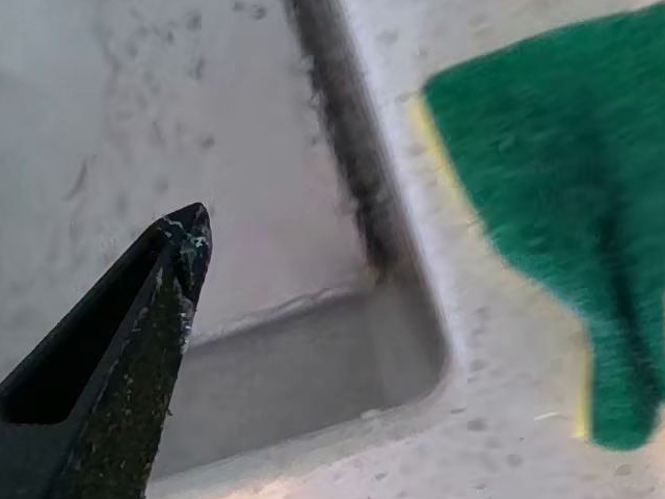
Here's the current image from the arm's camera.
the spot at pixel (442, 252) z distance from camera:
0.16 metres
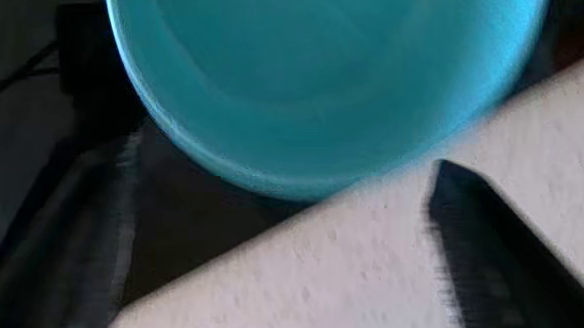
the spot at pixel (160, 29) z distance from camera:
0.20 metres
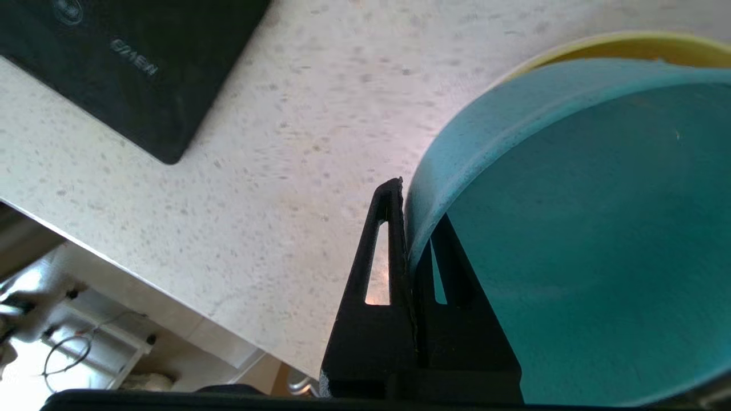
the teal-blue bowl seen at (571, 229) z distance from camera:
0.16 metres
